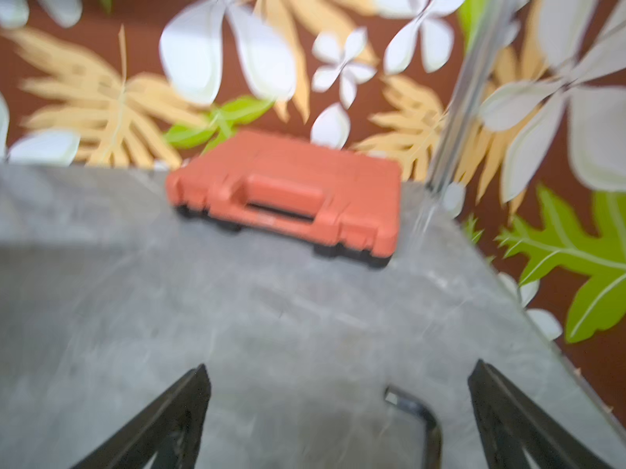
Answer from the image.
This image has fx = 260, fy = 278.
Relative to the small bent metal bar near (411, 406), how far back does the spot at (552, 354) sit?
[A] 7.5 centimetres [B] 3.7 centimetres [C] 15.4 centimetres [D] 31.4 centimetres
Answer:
[B]
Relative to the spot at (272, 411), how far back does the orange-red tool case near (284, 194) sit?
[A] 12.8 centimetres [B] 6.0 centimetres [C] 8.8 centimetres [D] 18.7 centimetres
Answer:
[A]
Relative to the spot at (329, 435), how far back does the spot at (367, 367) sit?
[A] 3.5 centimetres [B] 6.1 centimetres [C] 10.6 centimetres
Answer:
[A]
